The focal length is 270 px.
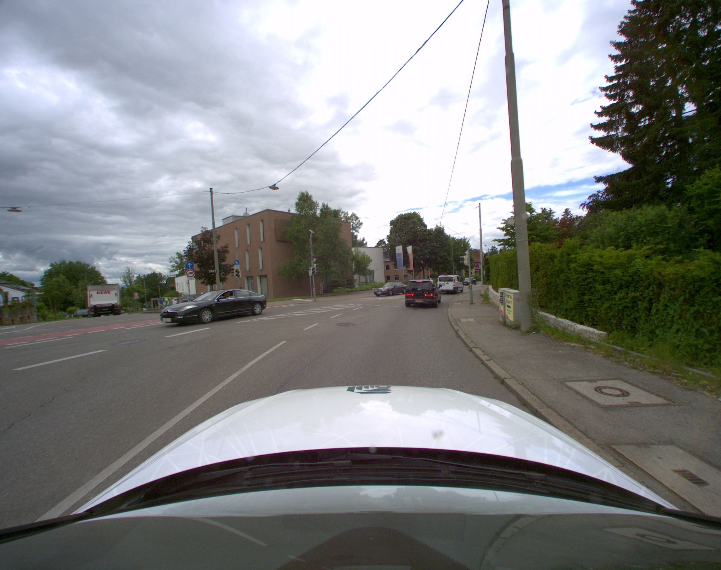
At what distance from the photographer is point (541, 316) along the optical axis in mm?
8285

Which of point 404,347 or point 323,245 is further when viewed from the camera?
point 323,245

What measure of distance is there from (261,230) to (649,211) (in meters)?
32.5

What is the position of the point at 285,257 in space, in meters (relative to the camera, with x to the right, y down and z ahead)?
(-9.46, -3.05, 31.89)

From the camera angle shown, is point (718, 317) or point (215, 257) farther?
point (215, 257)

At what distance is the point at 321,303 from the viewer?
2061 cm

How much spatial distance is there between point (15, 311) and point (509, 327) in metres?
54.5

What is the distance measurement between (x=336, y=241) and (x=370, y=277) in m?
21.9

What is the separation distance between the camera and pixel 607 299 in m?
5.84

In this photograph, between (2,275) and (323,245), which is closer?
(323,245)

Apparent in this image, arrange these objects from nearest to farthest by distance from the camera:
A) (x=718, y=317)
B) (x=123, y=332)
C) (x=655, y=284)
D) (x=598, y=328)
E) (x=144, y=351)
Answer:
(x=718, y=317), (x=655, y=284), (x=598, y=328), (x=144, y=351), (x=123, y=332)

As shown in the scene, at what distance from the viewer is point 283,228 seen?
31385 mm

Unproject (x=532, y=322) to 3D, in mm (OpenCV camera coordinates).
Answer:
(4381, 1009, 7064)

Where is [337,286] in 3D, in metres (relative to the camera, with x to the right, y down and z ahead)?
(-3.71, 0.39, 36.06)

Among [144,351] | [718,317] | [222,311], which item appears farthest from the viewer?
[222,311]

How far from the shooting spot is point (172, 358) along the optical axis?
5.81m

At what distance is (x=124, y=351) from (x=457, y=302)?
16.7m

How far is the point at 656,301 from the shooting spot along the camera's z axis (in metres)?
4.71

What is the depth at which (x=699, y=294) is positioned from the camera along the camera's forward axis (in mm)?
4049

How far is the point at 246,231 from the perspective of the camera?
33.3m

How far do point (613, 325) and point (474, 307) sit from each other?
8.73 metres

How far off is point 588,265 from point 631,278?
133cm

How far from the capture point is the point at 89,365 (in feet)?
18.3
